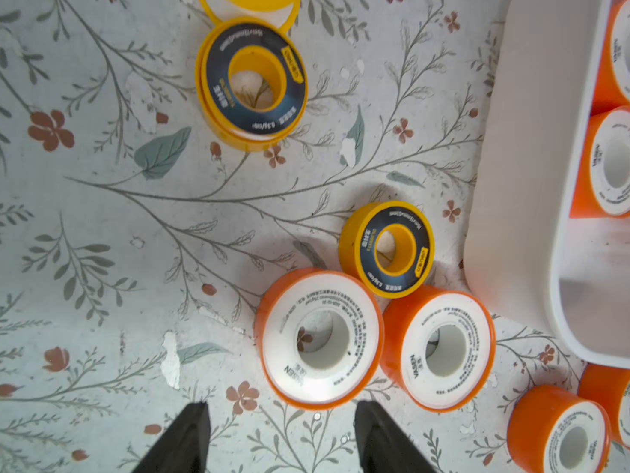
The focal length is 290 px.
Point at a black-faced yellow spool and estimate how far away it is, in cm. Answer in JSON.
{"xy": [393, 277], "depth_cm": 17.4}
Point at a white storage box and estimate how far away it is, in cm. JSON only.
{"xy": [616, 284], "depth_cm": 23.0}
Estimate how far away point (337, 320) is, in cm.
17.2
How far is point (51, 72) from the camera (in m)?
0.14
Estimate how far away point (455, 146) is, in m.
0.20
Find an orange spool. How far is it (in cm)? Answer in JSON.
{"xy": [559, 425], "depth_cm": 20.9}
